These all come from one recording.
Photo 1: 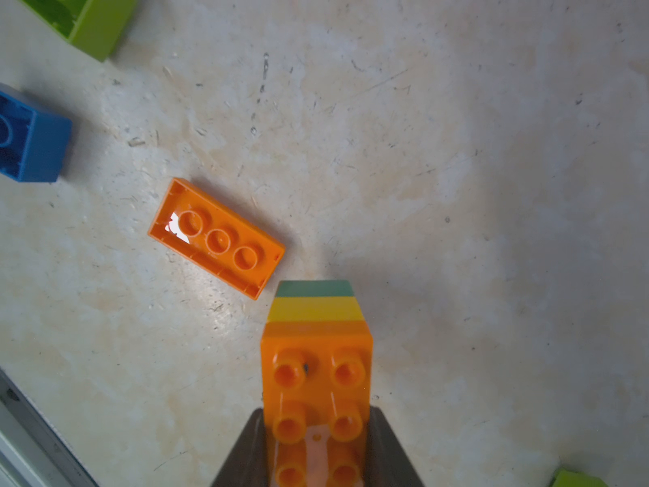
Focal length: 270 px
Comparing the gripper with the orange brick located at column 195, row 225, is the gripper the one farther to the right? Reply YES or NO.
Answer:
YES
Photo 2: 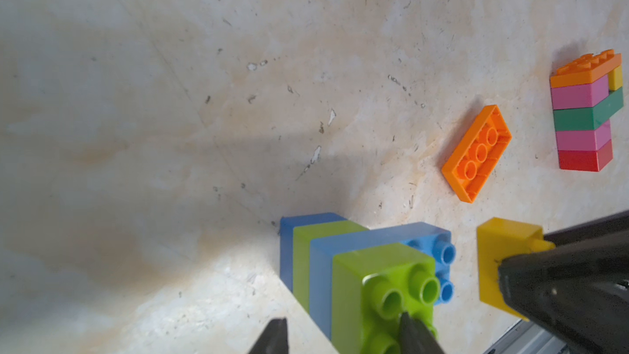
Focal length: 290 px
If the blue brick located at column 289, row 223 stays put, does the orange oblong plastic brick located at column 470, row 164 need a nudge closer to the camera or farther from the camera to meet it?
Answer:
closer
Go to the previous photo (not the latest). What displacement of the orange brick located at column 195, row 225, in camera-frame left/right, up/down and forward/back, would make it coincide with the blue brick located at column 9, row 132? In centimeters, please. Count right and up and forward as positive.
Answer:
(-7.2, 3.6, -2.3)
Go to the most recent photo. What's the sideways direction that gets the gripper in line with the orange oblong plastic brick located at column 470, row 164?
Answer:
right
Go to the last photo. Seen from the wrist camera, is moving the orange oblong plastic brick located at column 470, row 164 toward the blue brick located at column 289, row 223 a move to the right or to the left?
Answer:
left
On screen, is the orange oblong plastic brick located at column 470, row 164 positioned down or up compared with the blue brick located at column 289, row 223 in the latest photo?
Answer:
up
